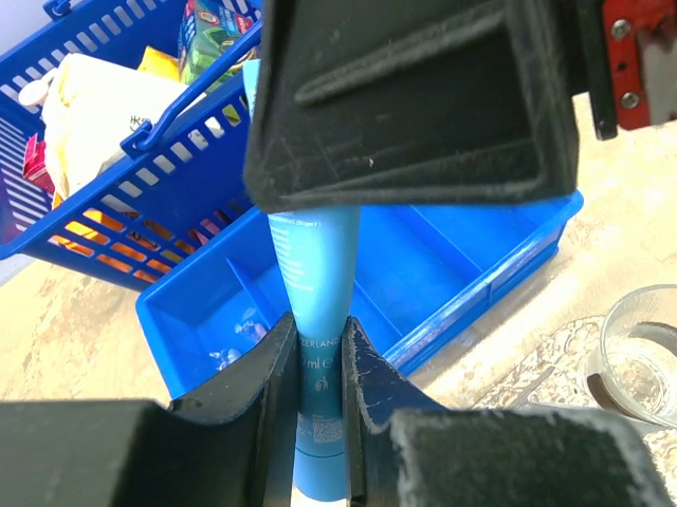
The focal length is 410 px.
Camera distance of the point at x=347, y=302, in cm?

12.5cm.

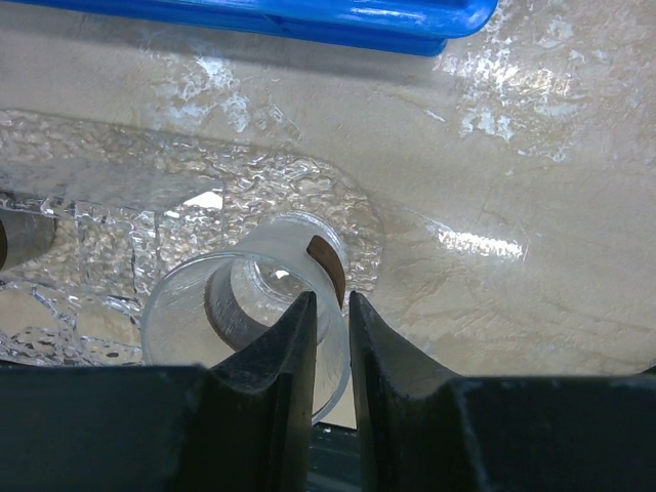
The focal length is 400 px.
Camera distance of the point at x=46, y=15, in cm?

23.1cm.

